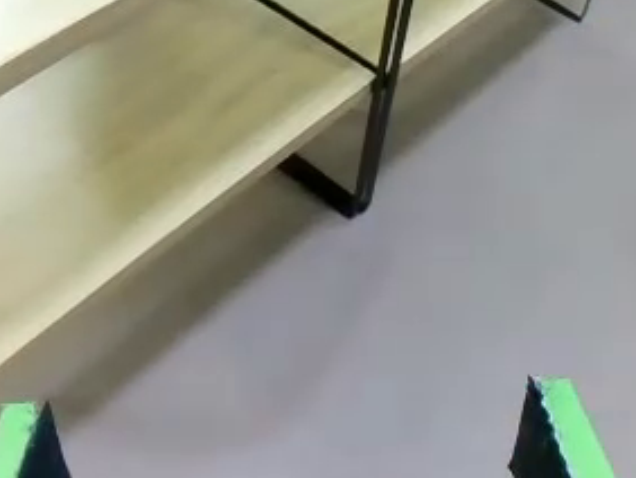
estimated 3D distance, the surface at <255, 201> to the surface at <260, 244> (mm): 47
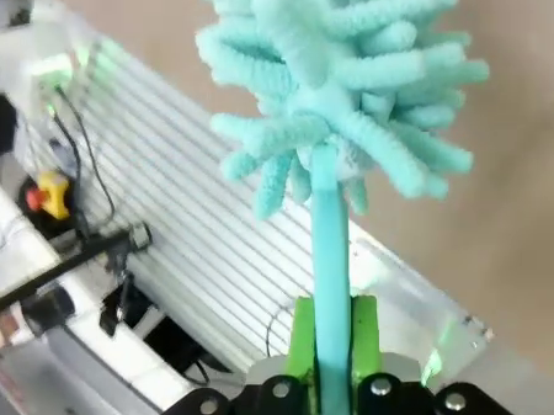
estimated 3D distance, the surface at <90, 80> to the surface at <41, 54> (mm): 112
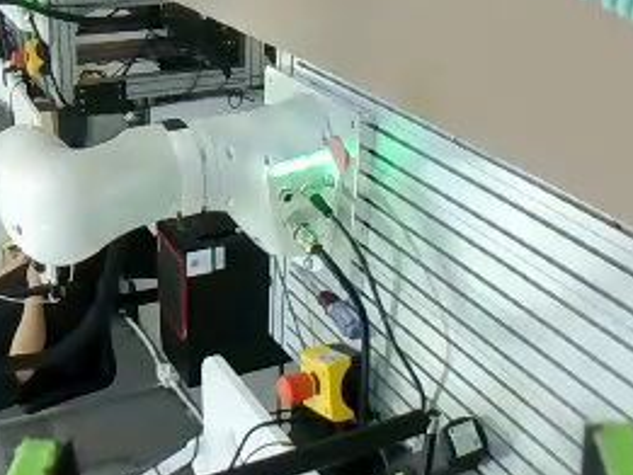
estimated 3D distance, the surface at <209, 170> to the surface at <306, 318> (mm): 294
